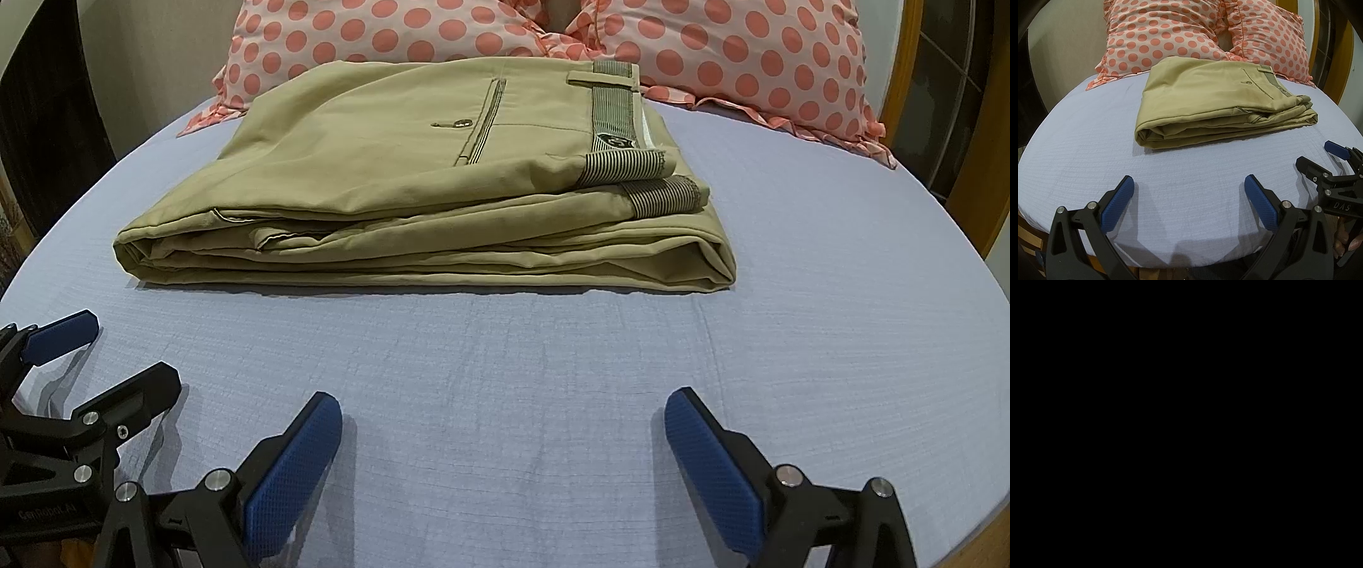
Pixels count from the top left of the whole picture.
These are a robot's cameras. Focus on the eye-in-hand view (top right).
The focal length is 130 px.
I'm checking: the khaki pants located at (1218,101) further than 0.1 meters from the camera? True or false? -> true
What depth would a depth sensor at the camera report for the surface at (1094,192)? Use metres. Round it. -> 0.10 meters
Please determine whether the surface at (1236,163) is closer to the camera than the surface at (1172,208). True or false? -> false
How far into the scene is the surface at (1149,157), counting from the camera? Use metres. Round it. -> 0.13 meters
Need to know how much deeper the surface at (1108,47) is than the surface at (1275,147). Use metres. Round it. -> 0.15 meters
Am I right that the surface at (1269,47) is closer to the camera than the pale blue sheet located at (1104,155), or not? True or false? -> false
Work out how far the khaki pants located at (1218,101) is from the surface at (1149,157). Use metres. Round it. -> 0.09 meters
What's the as-the-crow-flies distance from the pale blue sheet located at (1104,155) to the surface at (1236,163)? Use metres. Round it. -> 0.15 meters
